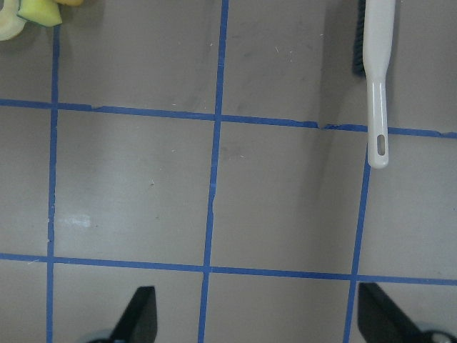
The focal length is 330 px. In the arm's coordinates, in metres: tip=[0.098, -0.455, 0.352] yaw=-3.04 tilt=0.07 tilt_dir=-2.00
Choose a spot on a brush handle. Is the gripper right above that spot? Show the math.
Brush handle: at (378, 86)
Going straight down, the gripper lands at: (231, 200)
Offset right in the image ≈ 0.201 m
Offset up in the image ≈ 0.158 m
Image right, in the arm's axes = (cos(yaw), sin(yaw)) = (cos(-3.04), sin(-3.04)) = (-0.995, -0.101)
Image up, in the arm's axes = (-sin(yaw), cos(yaw)) = (0.101, -0.995)
Move = offset right * image right + offset up * image up = 0.201 * (-0.995, -0.101) + 0.158 * (0.101, -0.995) = (-0.184, -0.178) m
New position = tip + move = (0.098, -0.455) + (-0.184, -0.178) = (-0.086, -0.633) m
Distance to move = sqrt((-0.184)^2 + (-0.178)^2) = 0.256 m
Lined up (within 0.02 m)? 0.256 >= 0.02, so no
